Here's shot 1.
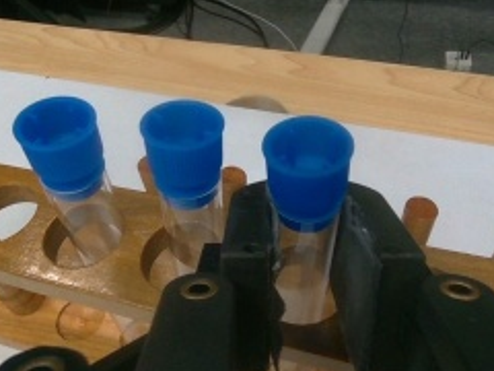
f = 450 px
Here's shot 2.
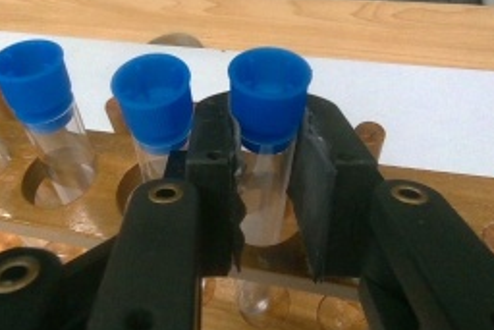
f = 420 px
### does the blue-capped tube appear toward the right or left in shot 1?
Left

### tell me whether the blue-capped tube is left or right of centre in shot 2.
Left

